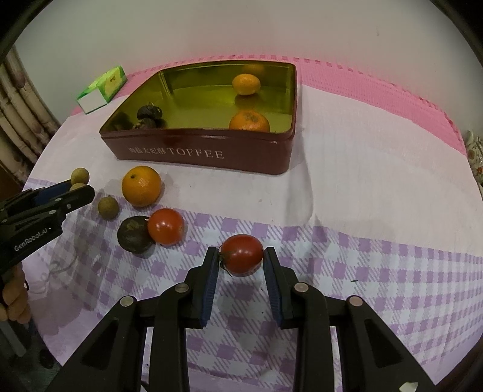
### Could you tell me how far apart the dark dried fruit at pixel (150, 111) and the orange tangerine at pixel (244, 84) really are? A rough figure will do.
5 in.

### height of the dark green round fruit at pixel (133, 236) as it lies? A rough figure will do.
1 in.

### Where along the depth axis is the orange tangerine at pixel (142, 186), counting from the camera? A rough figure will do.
6 in.

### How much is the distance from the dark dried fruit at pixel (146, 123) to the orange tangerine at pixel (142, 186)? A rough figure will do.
4 in.

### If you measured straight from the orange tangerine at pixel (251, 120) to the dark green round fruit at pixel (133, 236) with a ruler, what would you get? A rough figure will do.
6 in.

